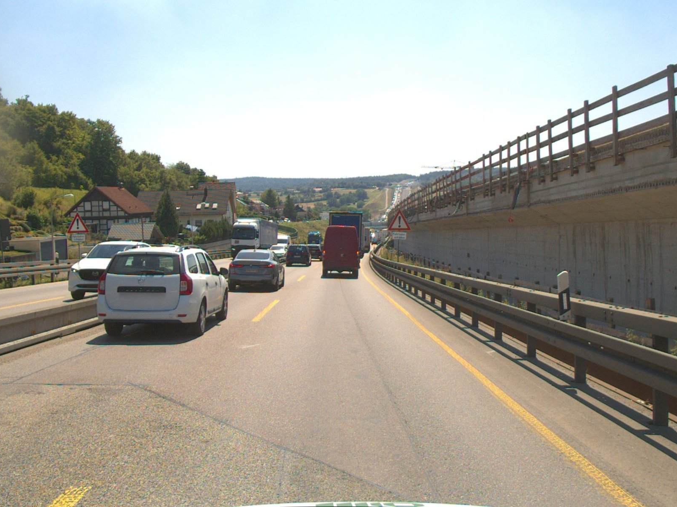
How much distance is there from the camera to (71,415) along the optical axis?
618 centimetres

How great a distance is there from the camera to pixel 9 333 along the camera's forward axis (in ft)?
32.1

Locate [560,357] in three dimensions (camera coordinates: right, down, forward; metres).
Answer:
(3.51, 1.57, 10.85)

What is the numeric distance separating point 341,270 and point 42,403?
30.7m

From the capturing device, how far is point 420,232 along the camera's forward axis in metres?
61.0

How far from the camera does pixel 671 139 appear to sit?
13.2 meters

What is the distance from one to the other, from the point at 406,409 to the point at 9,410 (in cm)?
373

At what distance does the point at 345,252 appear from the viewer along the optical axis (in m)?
35.7

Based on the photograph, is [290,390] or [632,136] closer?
[290,390]

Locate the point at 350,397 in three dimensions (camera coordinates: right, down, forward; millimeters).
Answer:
(123, 1418, 7073)

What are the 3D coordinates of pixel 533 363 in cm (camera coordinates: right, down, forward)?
(268, 144, 939)

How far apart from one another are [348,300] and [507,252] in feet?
37.3

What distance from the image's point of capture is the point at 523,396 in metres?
7.21

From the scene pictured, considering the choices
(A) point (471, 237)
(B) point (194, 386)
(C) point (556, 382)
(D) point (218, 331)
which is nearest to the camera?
(B) point (194, 386)

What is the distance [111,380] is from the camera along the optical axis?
7.79 m

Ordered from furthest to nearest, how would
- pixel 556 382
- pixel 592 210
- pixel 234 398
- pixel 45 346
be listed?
pixel 592 210, pixel 45 346, pixel 556 382, pixel 234 398

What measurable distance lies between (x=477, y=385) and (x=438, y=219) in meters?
34.2

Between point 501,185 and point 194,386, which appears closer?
point 194,386

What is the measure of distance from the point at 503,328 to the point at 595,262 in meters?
8.93

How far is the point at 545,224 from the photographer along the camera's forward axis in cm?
2415

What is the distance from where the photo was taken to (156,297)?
1078cm

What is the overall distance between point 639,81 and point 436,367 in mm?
9023

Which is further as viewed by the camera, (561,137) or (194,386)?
(561,137)
